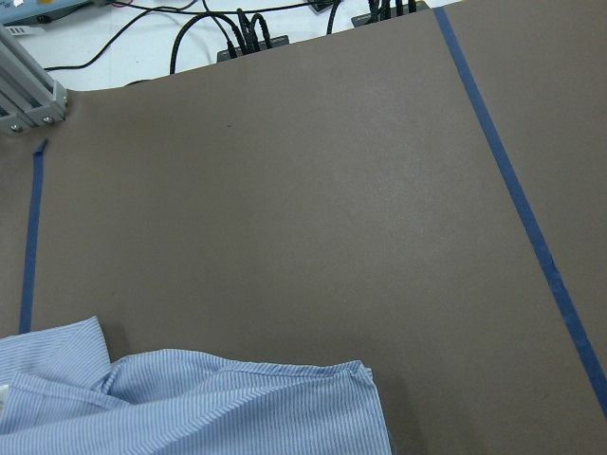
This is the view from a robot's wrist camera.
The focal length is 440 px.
Input: Depth reading at the spot at <516, 169>? Answer in a sentence.
Output: It's about 34.2 cm away.
Input: How far is the spot at <334, 117> from me, looking through this camera? Tell me briefly.
Output: Roughly 38.7 cm from the viewpoint.
Input: How far into the scene is the spot at <211, 100>, counting from the camera? Answer in a sentence.
Output: It's roughly 41.4 cm from the lens.
Input: The spot at <515, 201> — depth? Tell me briefly.
Output: Close to 33.2 cm.
Input: I want to know how far the spot at <385, 103> is from the camera. Tell me briefly.
Output: 38.5 cm.
Input: Checking: how far is the spot at <272, 99> from my camera right now? Tell me briefly.
Output: About 40.5 cm from the camera.
Input: What depth would a depth sensor at the camera report for the spot at <562, 95>? Answer in a sentence.
Output: I'd estimate 36.3 cm.
